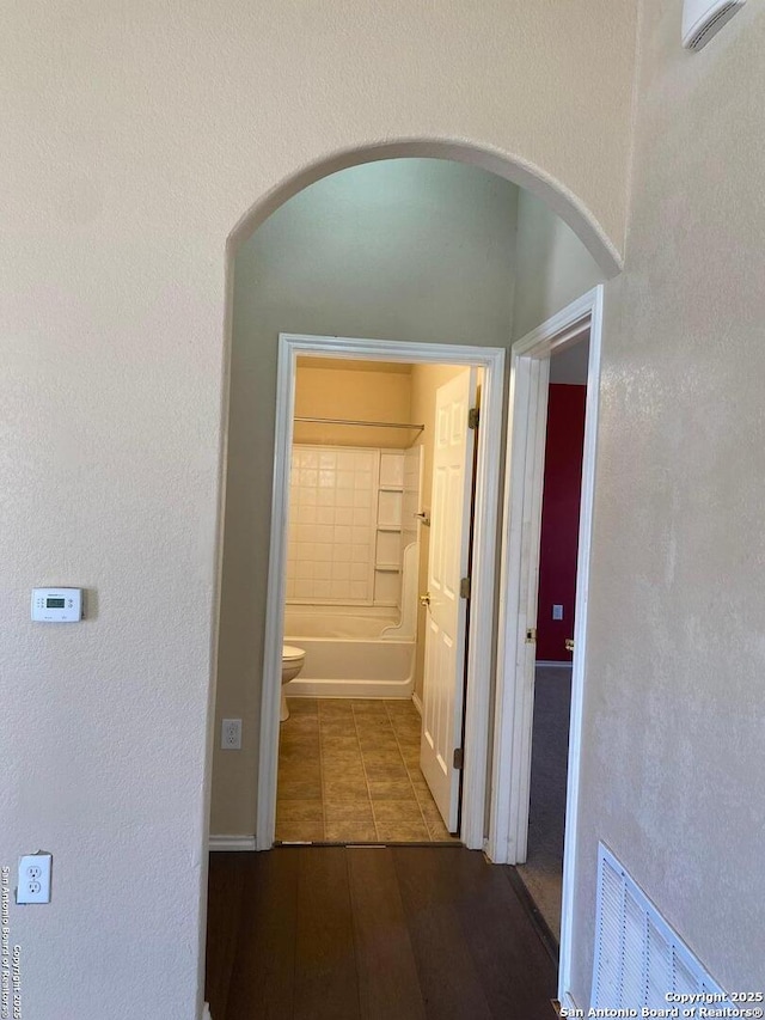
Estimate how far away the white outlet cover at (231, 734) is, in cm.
276.6
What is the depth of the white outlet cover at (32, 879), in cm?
162.2
